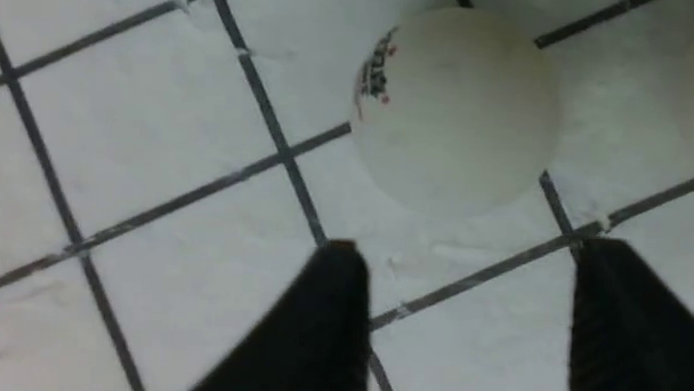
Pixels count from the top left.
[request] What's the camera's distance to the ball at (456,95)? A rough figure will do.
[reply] 19 cm.
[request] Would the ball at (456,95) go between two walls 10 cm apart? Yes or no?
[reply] Yes.
